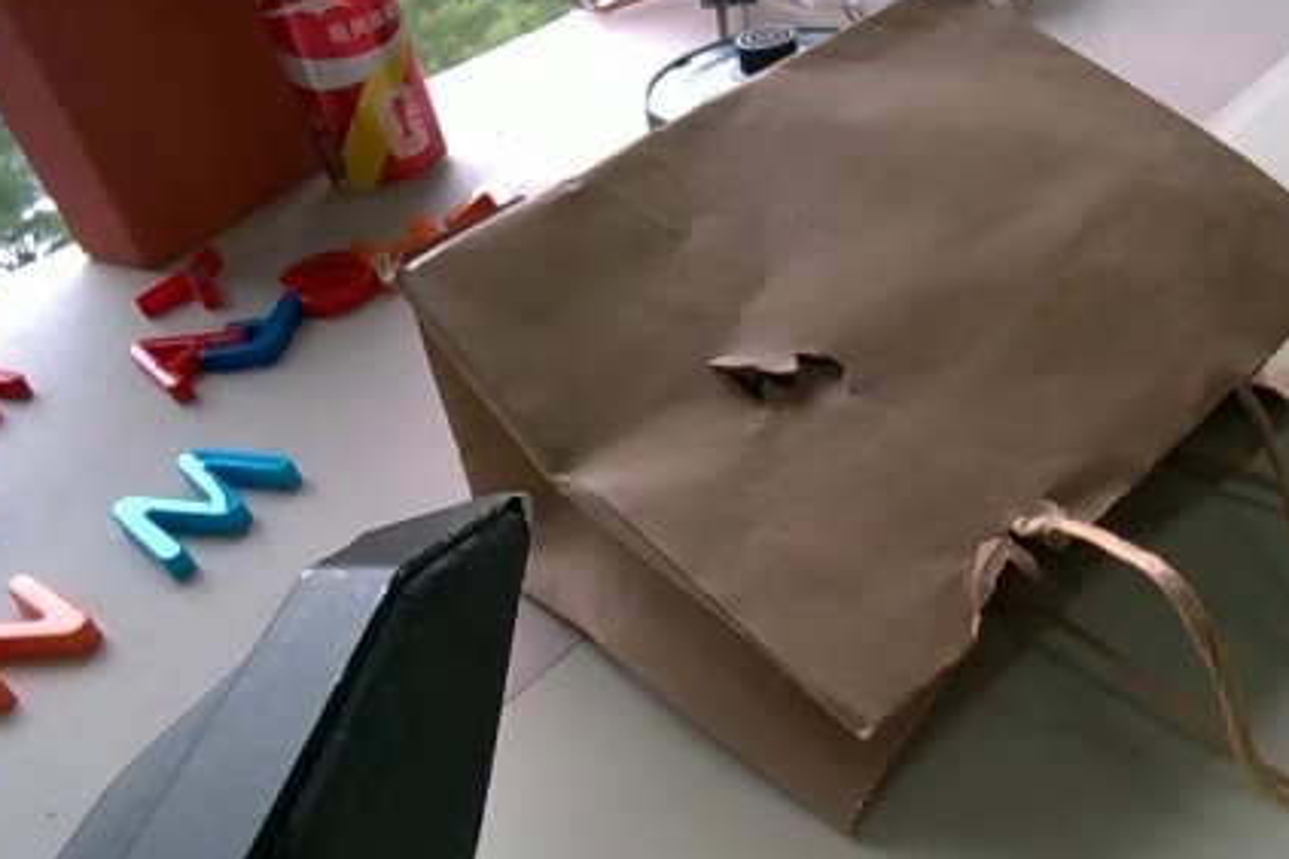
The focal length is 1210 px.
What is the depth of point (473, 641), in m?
0.09
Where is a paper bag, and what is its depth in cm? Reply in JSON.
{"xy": [903, 303], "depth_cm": 28.1}
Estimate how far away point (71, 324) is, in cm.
49.9
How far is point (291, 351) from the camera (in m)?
0.46
